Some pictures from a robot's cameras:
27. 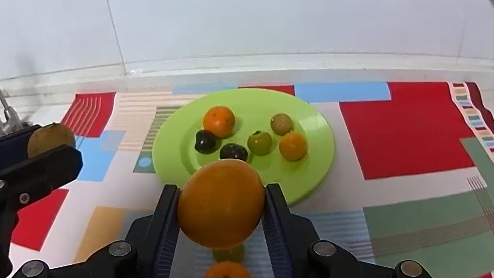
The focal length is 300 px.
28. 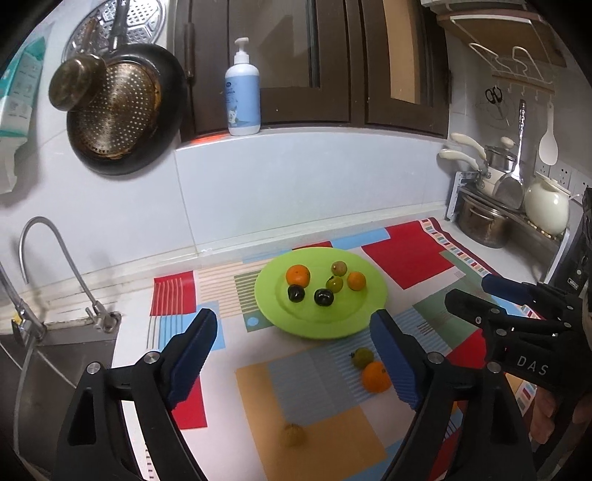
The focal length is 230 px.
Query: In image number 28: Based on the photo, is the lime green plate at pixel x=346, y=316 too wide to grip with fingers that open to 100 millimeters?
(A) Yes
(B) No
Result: (A)
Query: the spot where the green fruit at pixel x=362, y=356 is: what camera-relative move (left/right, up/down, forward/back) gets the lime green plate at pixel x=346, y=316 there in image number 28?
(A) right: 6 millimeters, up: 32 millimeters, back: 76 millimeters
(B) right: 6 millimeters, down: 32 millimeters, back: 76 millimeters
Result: (B)
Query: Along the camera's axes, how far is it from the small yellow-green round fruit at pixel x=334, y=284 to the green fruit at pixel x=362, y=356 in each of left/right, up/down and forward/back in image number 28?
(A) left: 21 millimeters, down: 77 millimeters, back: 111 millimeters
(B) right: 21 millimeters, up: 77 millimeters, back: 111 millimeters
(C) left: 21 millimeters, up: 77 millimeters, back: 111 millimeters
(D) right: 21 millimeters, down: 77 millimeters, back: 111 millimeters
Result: (D)
